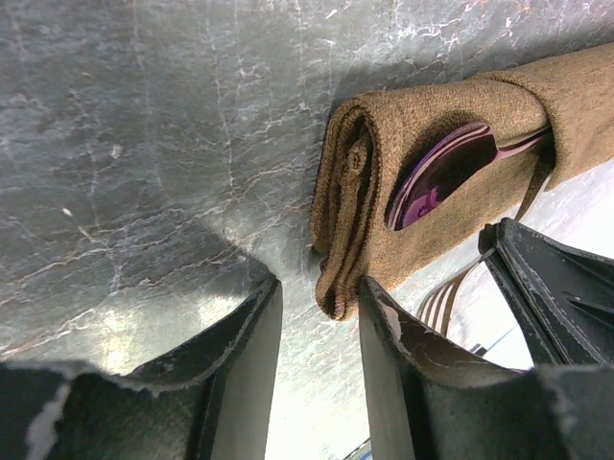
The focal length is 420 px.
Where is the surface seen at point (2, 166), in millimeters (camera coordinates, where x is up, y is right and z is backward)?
(11, -52, -72)

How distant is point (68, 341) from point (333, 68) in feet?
0.32

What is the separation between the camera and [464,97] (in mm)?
123

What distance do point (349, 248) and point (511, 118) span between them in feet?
0.24

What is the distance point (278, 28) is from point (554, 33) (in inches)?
5.78

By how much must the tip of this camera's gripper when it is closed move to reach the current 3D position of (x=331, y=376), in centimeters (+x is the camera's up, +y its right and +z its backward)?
(-7.1, 1.2, -10.5)

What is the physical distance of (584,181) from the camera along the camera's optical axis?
41.3cm

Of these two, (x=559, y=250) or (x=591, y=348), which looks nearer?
(x=591, y=348)

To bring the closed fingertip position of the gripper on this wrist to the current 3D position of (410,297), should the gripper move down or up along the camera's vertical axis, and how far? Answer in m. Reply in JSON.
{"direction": "down", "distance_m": 0.024}

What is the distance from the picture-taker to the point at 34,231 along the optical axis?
8.3 centimetres

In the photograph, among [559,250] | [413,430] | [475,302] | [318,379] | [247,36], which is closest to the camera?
[413,430]

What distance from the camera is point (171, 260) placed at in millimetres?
111

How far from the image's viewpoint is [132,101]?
80 millimetres

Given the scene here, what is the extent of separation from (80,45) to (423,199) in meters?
0.10

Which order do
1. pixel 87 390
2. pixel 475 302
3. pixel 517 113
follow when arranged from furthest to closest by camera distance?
pixel 475 302
pixel 517 113
pixel 87 390

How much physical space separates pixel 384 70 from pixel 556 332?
0.12 m

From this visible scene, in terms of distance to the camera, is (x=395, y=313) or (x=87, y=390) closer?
(x=87, y=390)

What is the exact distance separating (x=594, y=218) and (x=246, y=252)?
2.352 ft

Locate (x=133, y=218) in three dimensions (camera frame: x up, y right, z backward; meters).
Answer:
(0.003, -0.039, -0.096)

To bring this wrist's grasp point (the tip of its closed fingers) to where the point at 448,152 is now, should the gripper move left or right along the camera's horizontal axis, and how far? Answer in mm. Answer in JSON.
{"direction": "right", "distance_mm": 38}

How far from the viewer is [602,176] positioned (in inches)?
18.41

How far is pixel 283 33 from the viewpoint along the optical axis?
0.300 ft

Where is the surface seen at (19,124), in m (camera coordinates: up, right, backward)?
(0.018, -0.048, -0.070)

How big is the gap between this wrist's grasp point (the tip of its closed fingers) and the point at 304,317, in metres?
0.04

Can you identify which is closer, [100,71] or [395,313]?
[100,71]

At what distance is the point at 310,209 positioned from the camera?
0.449 feet

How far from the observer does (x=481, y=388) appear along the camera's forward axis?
41mm
